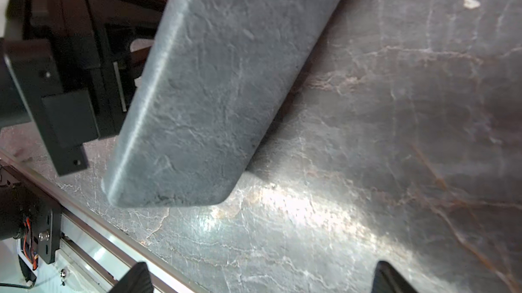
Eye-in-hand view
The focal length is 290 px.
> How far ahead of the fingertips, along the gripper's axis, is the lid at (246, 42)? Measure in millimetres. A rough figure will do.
around 62 millimetres
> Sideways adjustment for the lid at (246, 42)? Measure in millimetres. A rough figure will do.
left: 7 millimetres
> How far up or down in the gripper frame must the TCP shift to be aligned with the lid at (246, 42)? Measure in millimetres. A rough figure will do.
up: 59 millimetres
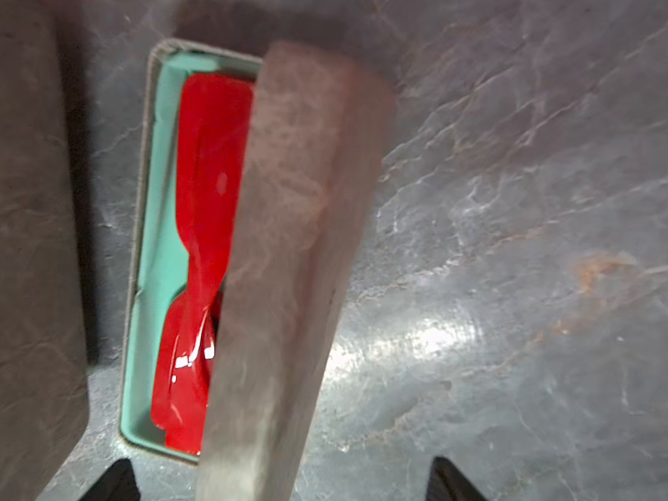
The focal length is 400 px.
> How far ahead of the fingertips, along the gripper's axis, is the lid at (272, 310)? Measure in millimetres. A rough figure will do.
around 7 millimetres
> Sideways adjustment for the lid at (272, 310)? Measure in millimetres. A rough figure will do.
left: 2 millimetres
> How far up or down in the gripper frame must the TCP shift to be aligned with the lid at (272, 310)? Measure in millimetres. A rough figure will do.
up: 42 millimetres
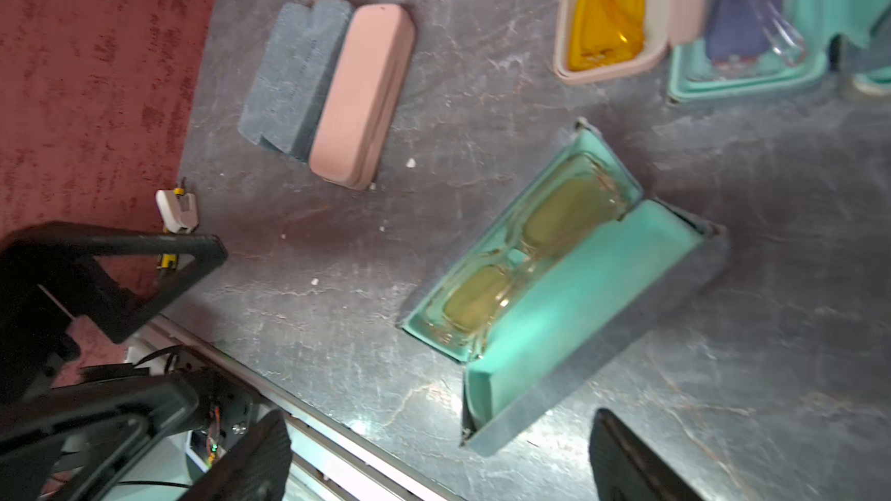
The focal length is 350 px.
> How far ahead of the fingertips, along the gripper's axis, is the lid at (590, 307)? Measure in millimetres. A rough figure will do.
around 113 millimetres
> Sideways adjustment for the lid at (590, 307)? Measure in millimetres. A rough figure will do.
right: 94 millimetres
